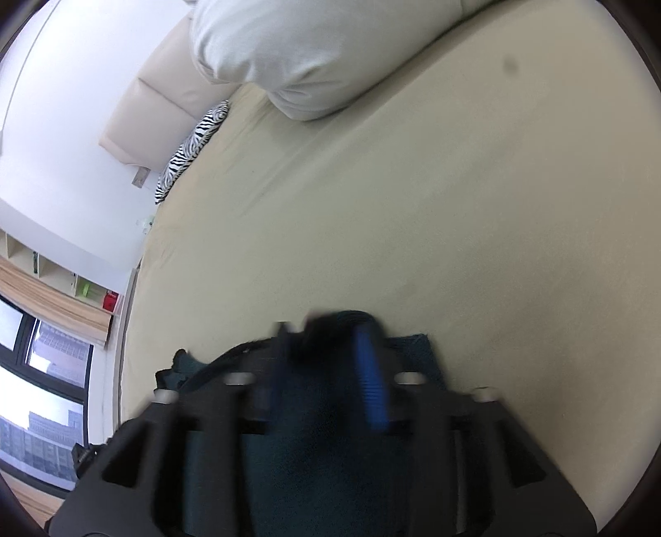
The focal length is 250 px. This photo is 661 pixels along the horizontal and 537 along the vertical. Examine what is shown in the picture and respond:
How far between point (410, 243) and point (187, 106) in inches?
56.04

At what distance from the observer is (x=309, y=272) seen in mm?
165

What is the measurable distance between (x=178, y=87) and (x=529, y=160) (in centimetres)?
146.4

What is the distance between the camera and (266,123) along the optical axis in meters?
0.364

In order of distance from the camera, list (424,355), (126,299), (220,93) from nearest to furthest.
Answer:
(424,355) → (220,93) → (126,299)

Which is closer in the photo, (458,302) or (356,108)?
(458,302)

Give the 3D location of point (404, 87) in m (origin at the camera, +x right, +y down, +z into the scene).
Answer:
(0.069, -0.156, 0.177)

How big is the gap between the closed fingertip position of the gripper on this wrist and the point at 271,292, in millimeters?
69

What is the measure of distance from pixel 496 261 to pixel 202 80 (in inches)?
55.98

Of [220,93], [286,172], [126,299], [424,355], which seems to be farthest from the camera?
[126,299]

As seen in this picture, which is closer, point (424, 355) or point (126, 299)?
point (424, 355)

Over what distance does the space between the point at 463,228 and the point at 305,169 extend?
0.155 m

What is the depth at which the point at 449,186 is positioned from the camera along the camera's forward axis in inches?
4.78

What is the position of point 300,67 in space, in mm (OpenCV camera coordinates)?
(-20, -159, 159)

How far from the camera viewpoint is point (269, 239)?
0.695 ft

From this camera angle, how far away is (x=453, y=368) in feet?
0.296

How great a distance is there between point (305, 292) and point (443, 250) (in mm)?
86

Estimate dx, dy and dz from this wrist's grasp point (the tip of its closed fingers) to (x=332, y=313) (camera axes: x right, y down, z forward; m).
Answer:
(0.003, -0.012, 0.003)

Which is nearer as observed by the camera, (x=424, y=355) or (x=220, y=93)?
(x=424, y=355)

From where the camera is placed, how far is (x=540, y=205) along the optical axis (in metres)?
0.084

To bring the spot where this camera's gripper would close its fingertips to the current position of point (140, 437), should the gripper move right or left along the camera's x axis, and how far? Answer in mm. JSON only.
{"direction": "left", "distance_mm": 53}

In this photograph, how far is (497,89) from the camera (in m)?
0.113

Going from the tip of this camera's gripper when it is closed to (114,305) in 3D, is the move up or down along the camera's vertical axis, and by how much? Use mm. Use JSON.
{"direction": "down", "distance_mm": 317}

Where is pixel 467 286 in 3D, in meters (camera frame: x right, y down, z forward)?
(0.062, 0.009, 0.100)

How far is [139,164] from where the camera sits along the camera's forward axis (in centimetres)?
119.4

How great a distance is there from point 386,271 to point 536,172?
0.097 m

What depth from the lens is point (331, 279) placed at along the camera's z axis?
151 mm
